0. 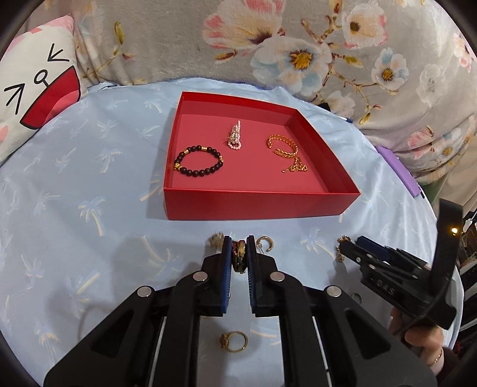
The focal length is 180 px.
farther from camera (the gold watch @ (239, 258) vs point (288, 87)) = Point (288, 87).
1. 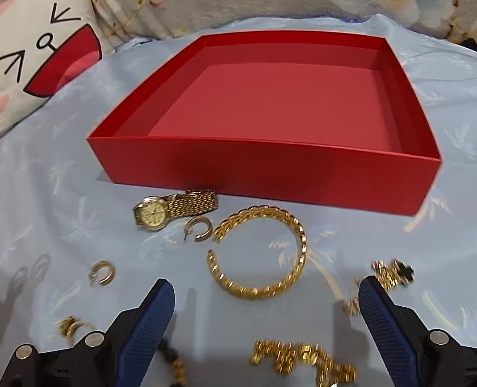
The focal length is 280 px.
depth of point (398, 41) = 0.306 m.
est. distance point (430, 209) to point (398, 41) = 0.294 m.
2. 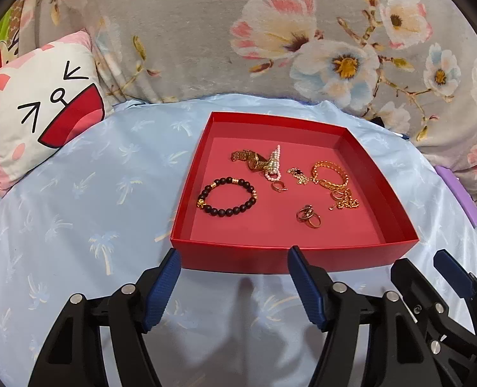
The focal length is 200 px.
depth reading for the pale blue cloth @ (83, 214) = 0.190 m.
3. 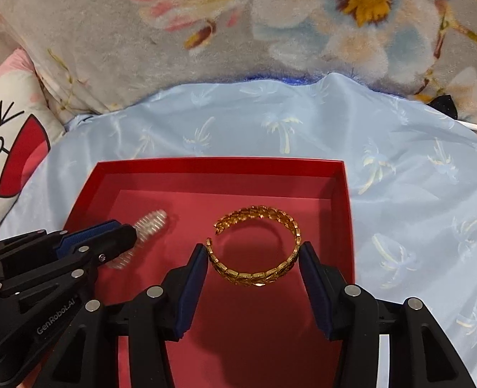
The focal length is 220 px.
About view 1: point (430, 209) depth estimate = 0.157 m.
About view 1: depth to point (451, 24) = 0.302 m.
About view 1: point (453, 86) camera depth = 0.244 m.
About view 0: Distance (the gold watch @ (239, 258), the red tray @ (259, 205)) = 0.078 m.
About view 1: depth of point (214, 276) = 0.151 m.
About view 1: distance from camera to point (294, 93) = 0.276 m.
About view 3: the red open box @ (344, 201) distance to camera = 0.136 m.
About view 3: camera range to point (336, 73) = 0.212 m.
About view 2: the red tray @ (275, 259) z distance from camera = 0.142 m.
